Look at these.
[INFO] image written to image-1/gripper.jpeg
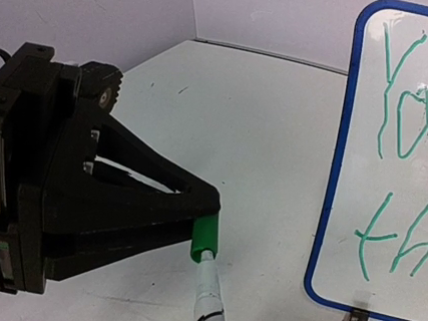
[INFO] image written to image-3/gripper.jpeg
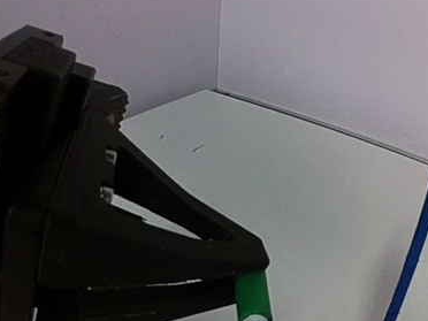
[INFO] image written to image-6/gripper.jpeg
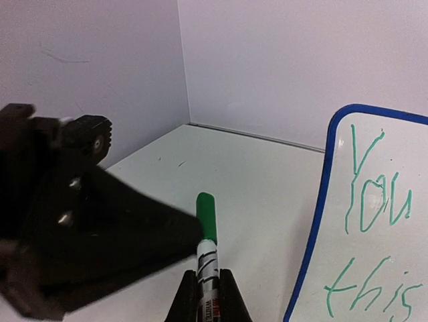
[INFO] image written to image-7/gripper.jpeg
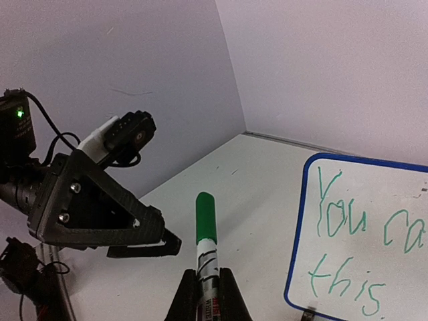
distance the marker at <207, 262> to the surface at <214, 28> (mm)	751
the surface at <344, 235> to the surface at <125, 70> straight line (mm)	574
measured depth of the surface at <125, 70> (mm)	532
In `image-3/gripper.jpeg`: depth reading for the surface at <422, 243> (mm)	167
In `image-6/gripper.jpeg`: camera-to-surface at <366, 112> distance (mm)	126
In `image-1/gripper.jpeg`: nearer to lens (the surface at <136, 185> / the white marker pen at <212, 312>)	white marker pen at <212, 312>
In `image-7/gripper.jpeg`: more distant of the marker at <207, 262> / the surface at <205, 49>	surface at <205, 49>
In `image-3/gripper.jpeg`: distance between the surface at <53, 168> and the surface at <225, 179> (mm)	375
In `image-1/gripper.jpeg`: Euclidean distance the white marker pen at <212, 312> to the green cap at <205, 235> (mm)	55
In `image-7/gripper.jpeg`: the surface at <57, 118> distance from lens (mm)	455
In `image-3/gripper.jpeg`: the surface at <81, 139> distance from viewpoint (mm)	118
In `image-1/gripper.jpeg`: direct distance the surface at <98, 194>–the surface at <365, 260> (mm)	180
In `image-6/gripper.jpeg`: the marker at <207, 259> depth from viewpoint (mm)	93
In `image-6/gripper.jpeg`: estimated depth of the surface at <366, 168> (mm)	132
